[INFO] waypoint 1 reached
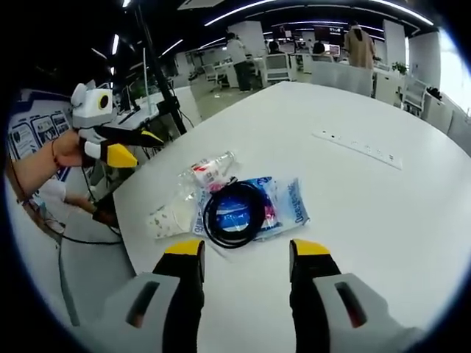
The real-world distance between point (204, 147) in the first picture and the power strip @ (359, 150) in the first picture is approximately 46.8 cm.
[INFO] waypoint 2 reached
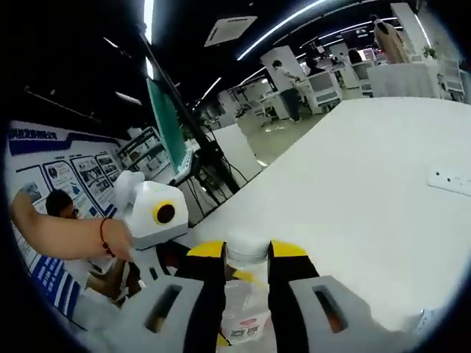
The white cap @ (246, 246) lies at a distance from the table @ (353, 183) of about 26.4 cm.
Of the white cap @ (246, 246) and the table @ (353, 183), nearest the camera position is the white cap.
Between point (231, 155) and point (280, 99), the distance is 257.4 cm.
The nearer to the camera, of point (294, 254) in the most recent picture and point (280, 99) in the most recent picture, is point (294, 254) in the most recent picture.
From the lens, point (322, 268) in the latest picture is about 16.2 cm away.
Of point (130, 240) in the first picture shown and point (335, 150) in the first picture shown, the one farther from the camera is point (335, 150) in the first picture shown.
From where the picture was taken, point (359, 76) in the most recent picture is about 156.6 cm away.
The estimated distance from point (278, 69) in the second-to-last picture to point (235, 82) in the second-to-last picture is 177.5 cm.
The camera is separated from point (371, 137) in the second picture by 31.9 cm.
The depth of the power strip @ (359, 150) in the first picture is 33.8 cm.
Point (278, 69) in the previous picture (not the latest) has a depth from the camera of 232.2 cm.
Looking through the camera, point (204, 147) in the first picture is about 48.6 cm away.
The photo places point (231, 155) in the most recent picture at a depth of 192.9 cm.
